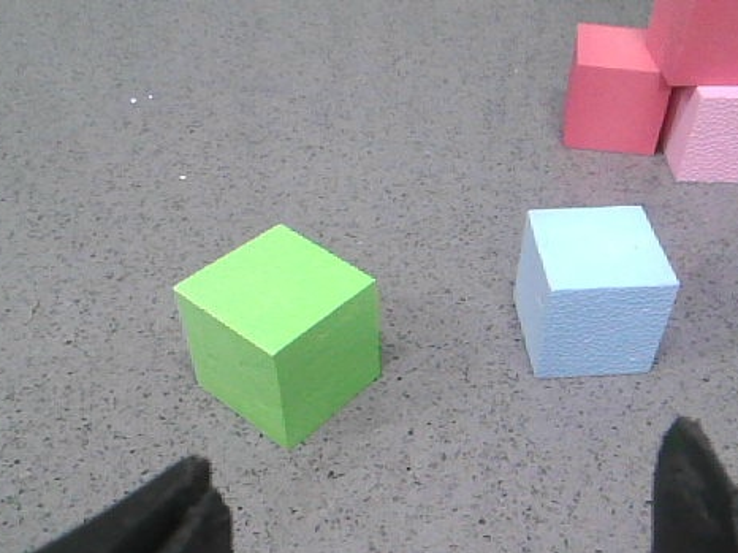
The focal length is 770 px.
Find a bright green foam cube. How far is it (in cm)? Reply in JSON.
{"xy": [279, 317], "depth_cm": 31.3}
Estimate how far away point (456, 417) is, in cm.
36.1
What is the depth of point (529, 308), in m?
0.38
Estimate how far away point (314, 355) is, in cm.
32.2
